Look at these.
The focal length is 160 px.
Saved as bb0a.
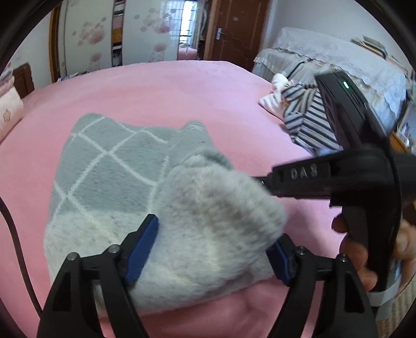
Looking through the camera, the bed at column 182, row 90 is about 47.7 cm away.
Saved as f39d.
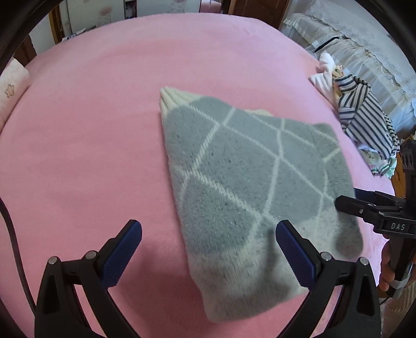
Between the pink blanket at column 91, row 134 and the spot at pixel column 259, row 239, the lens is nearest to the spot at pixel column 259, row 239.
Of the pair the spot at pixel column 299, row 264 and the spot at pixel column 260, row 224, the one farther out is the spot at pixel column 260, row 224.
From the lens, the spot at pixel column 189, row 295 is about 14.9 cm away.
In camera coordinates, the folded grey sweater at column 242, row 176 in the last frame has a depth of 14.7 cm.
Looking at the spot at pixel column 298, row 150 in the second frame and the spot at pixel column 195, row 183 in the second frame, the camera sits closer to the spot at pixel column 195, row 183 in the second frame.
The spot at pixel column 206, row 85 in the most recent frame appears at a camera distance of 28.3 cm.
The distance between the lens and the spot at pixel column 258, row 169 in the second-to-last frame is 25.8 cm.
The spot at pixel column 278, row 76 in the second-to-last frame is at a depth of 49.7 cm.
